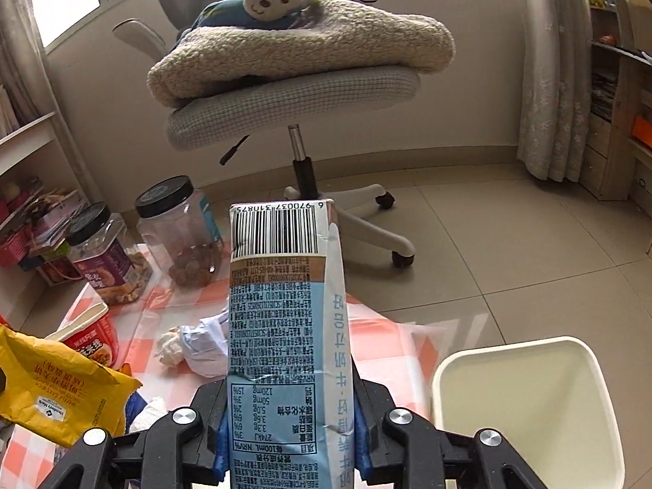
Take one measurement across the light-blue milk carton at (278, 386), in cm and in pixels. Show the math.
Actual size ≈ 3.6 cm
Edge pixels: (227, 388), (353, 384)
Apparent size = sqrt((353 - 227)^2 + (388 - 384)^2) = 126 px
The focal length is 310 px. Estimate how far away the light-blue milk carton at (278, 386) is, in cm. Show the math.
Distance from the camera = focal length * actual size / apparent size = 310 * 3.6 / 126 = 8.9 cm
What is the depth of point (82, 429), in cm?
15.8
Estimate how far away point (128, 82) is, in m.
0.913
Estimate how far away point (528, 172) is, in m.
1.015
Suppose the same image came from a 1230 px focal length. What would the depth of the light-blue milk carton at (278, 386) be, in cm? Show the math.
Distance from the camera = focal length * actual size / apparent size = 1230 * 3.6 / 126 = 35.1 cm
